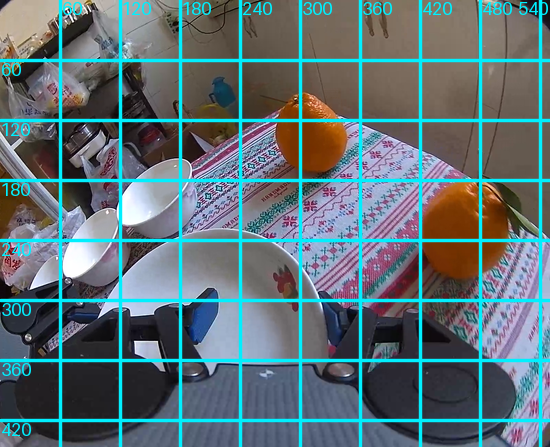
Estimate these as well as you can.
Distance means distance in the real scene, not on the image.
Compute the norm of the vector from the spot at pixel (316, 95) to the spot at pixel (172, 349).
about 137.3 cm
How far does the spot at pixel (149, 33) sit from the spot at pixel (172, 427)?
about 183.2 cm
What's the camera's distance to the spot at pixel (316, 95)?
about 117.1 cm
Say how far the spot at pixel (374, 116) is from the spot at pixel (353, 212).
about 92.9 cm
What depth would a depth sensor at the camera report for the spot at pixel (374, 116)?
about 94.2 cm
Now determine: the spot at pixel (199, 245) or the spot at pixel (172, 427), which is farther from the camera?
the spot at pixel (199, 245)
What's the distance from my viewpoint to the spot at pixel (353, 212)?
about 25.0 cm
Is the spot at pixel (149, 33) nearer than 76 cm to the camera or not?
no
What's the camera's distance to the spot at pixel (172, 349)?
about 6.5 cm
